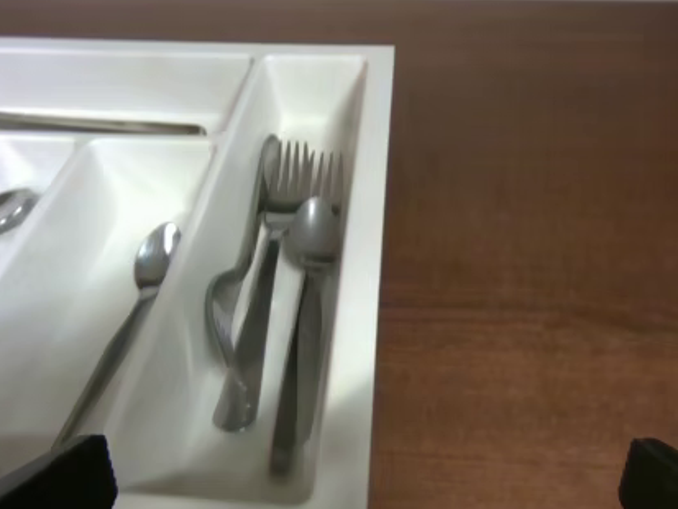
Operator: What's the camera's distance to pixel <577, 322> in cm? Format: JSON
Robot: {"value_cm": 27.2}
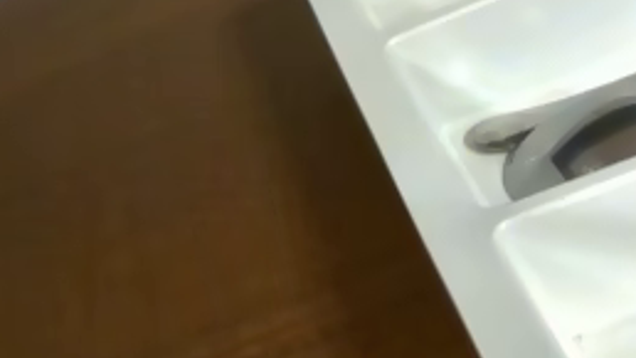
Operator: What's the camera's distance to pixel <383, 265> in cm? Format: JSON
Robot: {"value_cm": 29.8}
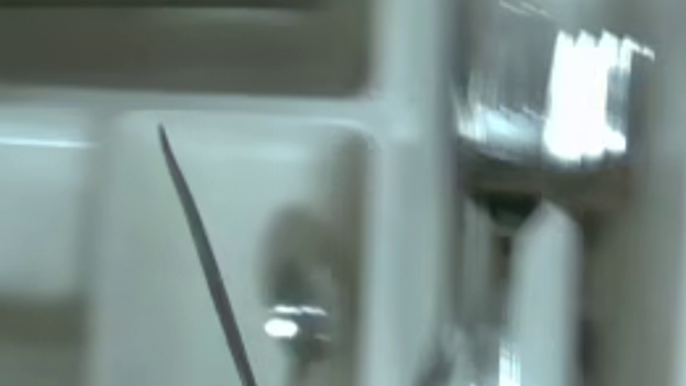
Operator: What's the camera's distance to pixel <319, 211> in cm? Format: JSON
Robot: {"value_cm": 27.9}
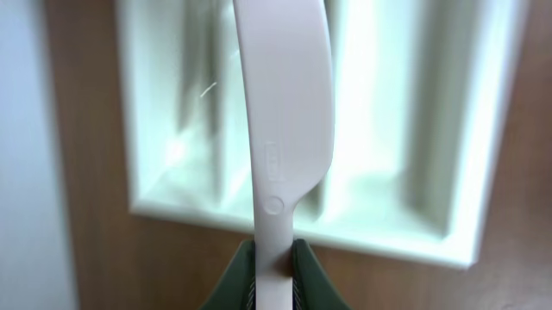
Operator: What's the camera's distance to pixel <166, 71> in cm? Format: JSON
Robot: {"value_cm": 31.4}
